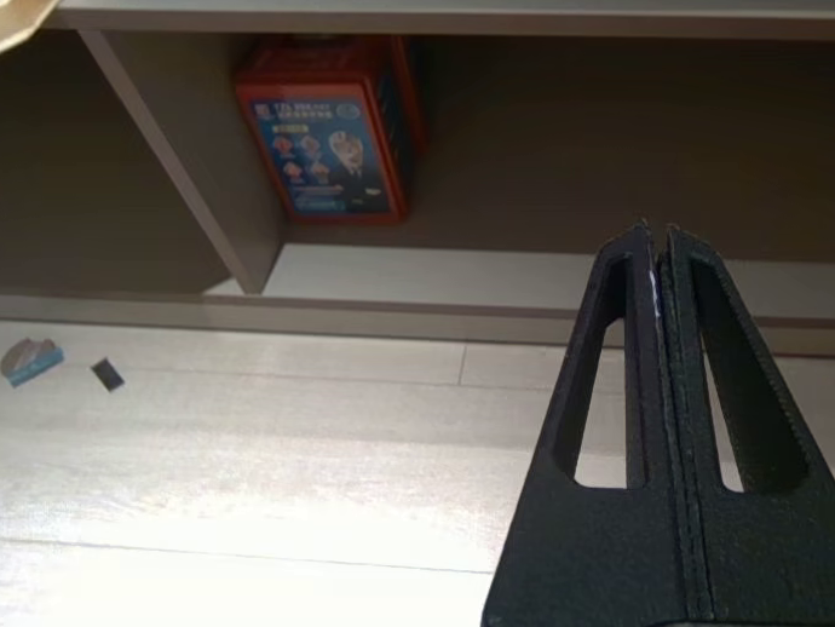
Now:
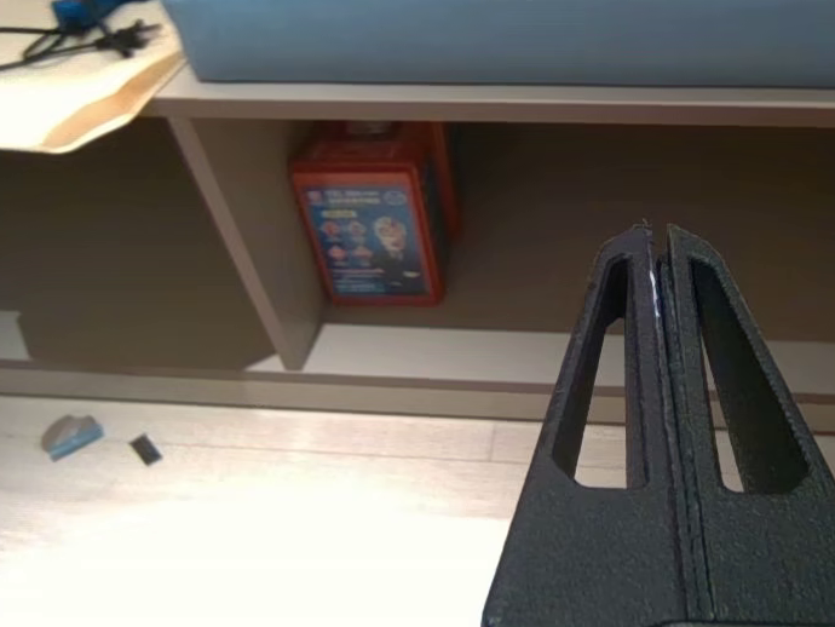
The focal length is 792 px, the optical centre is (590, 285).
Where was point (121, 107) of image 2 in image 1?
[19, 19]
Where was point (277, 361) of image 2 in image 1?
[235, 284]
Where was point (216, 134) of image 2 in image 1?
[136, 47]
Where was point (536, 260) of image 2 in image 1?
[508, 173]
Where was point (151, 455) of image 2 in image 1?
[114, 380]
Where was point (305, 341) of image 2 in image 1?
[265, 263]
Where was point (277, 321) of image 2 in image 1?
[230, 245]
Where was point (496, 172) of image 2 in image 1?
[467, 75]
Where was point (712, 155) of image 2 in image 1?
[698, 55]
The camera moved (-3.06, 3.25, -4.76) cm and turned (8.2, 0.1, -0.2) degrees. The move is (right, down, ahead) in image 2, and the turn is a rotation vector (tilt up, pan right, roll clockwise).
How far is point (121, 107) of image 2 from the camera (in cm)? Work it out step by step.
In image 1: (19, 19)
Lens distortion: small
With the camera's turn undone = (19, 19) rotated by (-8.2, -0.1, 0.2) degrees = (39, 138)
Parallax in x = 39 - 121 = -82 px
Pixels from centre = 39 - 590 = -551 px
Depth = (focal length * move right - pixels from centre * move ahead) / parallax = (792 * (-3.06) - (-551) * (-4.76)) / (-82) = (-2423.52 - 2622.76) / (-82) = -5046.28 / (-82) = 61.5 cm
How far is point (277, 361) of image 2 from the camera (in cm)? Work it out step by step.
In image 1: (235, 284)
Lens distortion: small
With the camera's turn undone = (235, 284) rotated by (-8.2, -0.1, 0.2) degrees = (230, 397)
Parallax in x = 230 - 277 = -47 px
Pixels from centre = 230 - 590 = -360 px
Depth = (focal length * move right - pixels from centre * move ahead) / parallax = (792 * (-3.06) - (-360) * (-4.76)) / (-47) = (-2423.52 - 1713.6) / (-47) = -4137.12 / (-47) = 88.0 cm
